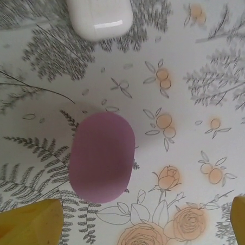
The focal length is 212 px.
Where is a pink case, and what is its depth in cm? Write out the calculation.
Position in the image: (101, 157)
Edge pixels: (92, 202), (111, 112)
Apparent size = sqrt((111 - 92)^2 + (202 - 112)^2) = 92 px
True size: about 5.9 cm
Depth = focal length * true size / apparent size = 212 * 5.9 / 92 = 13.6 cm
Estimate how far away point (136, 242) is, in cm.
16.0
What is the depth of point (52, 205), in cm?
8.2
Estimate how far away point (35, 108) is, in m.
0.154
